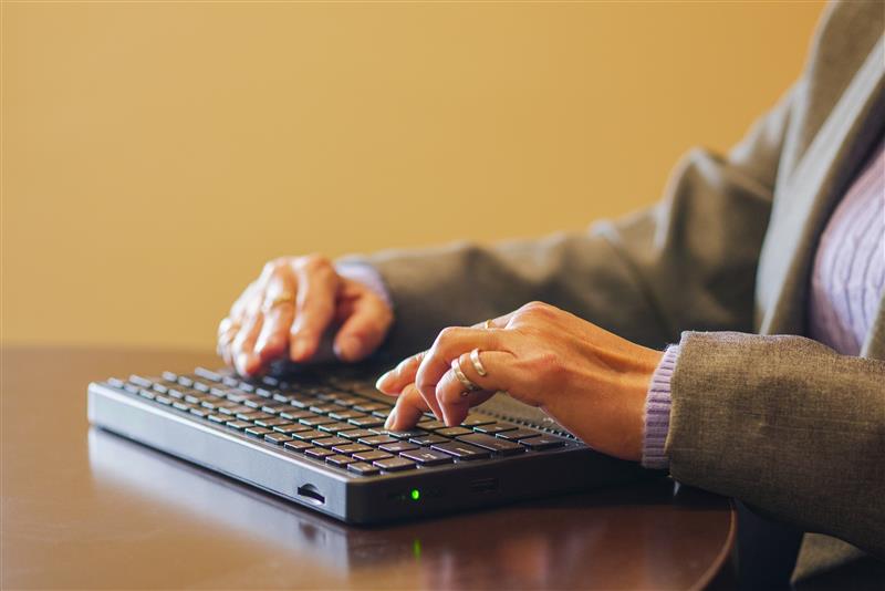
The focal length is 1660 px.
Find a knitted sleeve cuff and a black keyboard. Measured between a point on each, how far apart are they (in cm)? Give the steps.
Knitted sleeve cuff: pixel (658, 412), depth: about 89.7 cm
Black keyboard: pixel (335, 421), depth: about 96.1 cm
Gap across the image: about 17.9 cm
Depth gap = 96.1 - 89.7 = 6.4 cm
Total distance = sqrt(gap across the image^2 + depth gap^2) = sqrt(17.9^2 + 6.4^2) = 19.0 cm
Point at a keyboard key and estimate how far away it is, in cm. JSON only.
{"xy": [492, 444], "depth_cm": 88.7}
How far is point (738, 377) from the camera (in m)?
0.881
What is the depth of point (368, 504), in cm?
82.2
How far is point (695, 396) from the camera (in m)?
0.881
